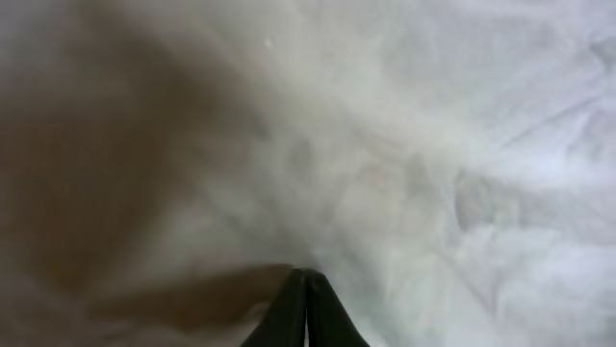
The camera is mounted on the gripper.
extra camera distance the spot at (439, 132) compared to the spot at (145, 246) = 2.6 centimeters
distance from camera to the spot at (237, 285) = 11.7 centimeters
camera range to the spot at (194, 308) = 11.5 centimeters
point-to-point distance the spot at (149, 60)–the spot at (439, 132) = 11.7 centimeters
the spot at (176, 68) distance from lens = 10.6 centimeters
distance from camera to the spot at (149, 60) = 10.2 centimeters
the spot at (135, 50) range from camera = 10.0 centimeters
